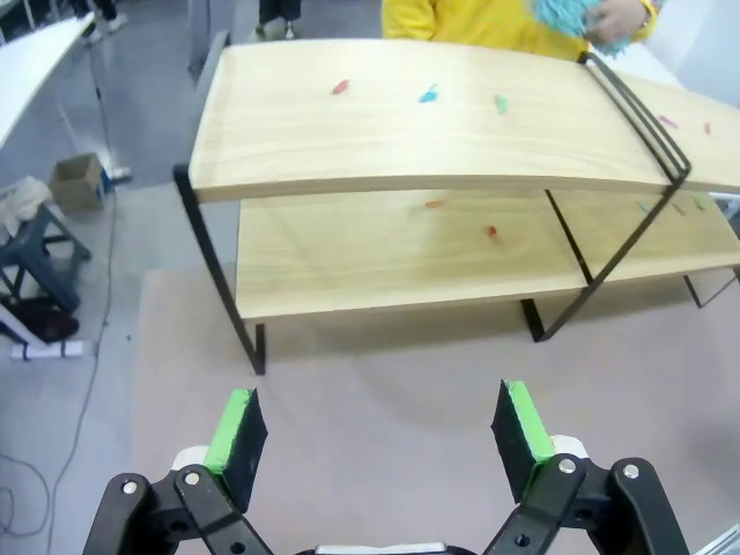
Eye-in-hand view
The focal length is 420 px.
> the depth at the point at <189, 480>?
0.087 m.
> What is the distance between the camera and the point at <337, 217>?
0.482 m.
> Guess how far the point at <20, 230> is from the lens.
1.179 m.
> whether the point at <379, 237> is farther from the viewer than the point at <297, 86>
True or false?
True.
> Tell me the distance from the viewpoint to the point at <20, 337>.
1.364 m.
